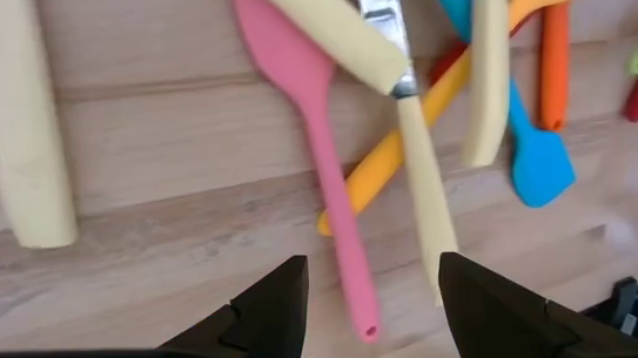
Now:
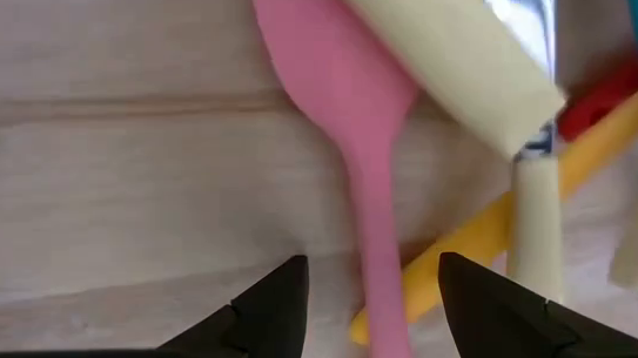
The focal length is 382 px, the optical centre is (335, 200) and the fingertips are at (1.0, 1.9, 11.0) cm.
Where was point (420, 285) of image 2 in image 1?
[356, 191]
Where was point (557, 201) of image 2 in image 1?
[424, 125]
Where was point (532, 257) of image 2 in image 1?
[418, 166]
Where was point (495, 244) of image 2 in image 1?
[394, 160]
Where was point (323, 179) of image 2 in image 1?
[289, 124]
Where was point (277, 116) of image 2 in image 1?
[259, 86]
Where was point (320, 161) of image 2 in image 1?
[285, 112]
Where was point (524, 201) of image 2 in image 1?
[404, 126]
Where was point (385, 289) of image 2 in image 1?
[336, 197]
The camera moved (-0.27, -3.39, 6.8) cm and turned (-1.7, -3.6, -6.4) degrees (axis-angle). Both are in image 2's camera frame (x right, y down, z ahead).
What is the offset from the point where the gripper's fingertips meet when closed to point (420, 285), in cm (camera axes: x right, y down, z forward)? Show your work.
Match in image 1: (356, 191)
Lens distortion: small
Without the rotation = (356, 191) rotated by (1.7, 3.6, 6.4) degrees = (382, 183)
Shift in y = 183 - 285 = -102 px
Pixels from centre = 183 - 200 = -17 px
Depth = (focal length · move down - pixels from centre · move ahead) / shift = (382 · (-3.39) - (-17) · 6.8) / (-102) = (-1294.98 - (-115.6)) / (-102) = -1179.38 / (-102) = 11.6 cm
Right of the camera = (x - centre x) · depth / focal length = (420 - 335) · 11.6 / 382 = 2.6 cm
Down from the camera = (y - centre y) · depth / focal length = (285 - 200) · 11.6 / 382 = 2.6 cm
Offset = (right, down, depth) - fingertips = (2.6, 2.6, 11.6) - (1.0, 1.9, 11.0) = (1.6, 0.7, 0.6) cm
Between the fingers? yes
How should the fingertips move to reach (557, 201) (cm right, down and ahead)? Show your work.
Match in image 1: (424, 125)
Lens distortion: small
Without the rotation = (424, 125) rotated by (1.7, 3.6, 6.4) degrees = (459, 124)
Shift in x = 459 - 557 = -98 px
Pixels from centre = 459 - 335 = 124 px
Depth = (focal length · move right - pixels from centre · move ahead) / shift = (382 · (-0.27) - 124 · 6.8) / (-98) = (-103.14 - 843.2) / (-98) = -946.34 / (-98) = 9.7 cm
Right of the camera = (x - centre x) · depth / focal length = (557 - 335) · 9.7 / 382 = 5.6 cm
Down from the camera = (y - centre y) · depth / focal length = (201 - 200) · 9.7 / 382 = 0.0 cm
Offset = (right, down, depth) - fingertips = (5.6, 0.0, 9.7) - (1.0, 1.9, 11.0) = (4.6, -1.9, -1.3) cm
Between the fingers? no
